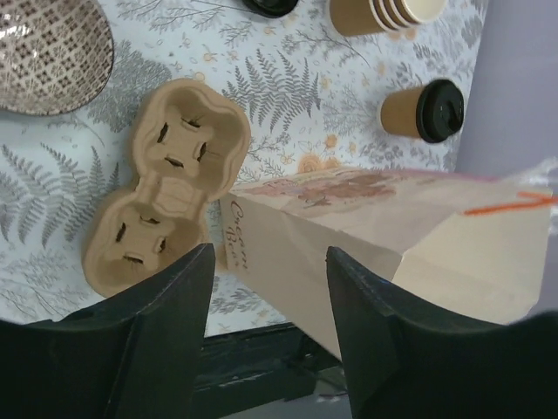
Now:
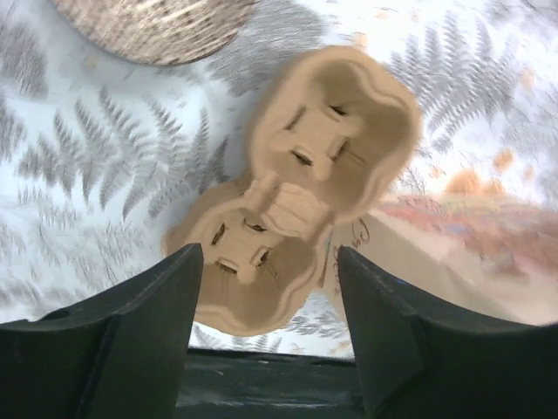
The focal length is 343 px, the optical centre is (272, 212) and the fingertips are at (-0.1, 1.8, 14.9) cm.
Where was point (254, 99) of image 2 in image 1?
[130, 130]
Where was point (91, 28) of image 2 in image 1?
out of view
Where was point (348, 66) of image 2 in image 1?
[189, 91]
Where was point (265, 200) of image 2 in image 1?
[153, 193]
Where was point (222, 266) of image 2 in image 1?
[130, 258]
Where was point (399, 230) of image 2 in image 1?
[256, 198]
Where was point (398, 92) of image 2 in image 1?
[227, 103]
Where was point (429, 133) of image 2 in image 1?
[272, 133]
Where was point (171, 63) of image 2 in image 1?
[61, 112]
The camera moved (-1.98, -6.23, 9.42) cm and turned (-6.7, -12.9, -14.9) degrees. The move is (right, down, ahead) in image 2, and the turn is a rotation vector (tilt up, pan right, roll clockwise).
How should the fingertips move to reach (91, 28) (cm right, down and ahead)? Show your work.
Same point in image 1: out of view, so can't triangulate
Depth ≈ 18.1 cm
Right of the camera ≈ -9.7 cm
Down from the camera ≈ -9.9 cm
Offset = (right, down, depth) - fingertips = (-9.7, -9.9, 18.1) - (-0.1, 1.8, 14.9) = (-9.6, -11.7, 3.2) cm
Between the fingers? no
